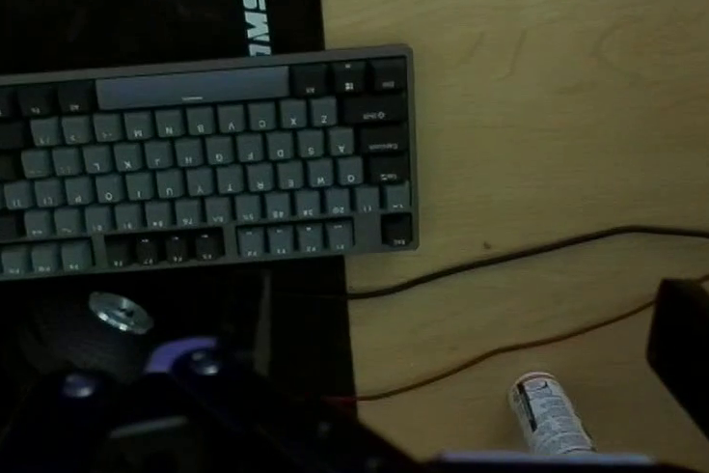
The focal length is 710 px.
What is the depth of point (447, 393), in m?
0.55
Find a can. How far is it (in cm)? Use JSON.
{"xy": [548, 418], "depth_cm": 48.3}
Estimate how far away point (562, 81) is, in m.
0.46
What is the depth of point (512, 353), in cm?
53.4
